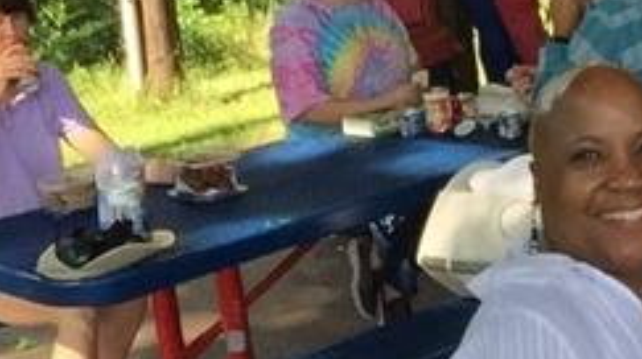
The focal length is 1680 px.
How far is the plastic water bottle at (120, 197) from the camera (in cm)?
349.4
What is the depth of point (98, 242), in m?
3.38
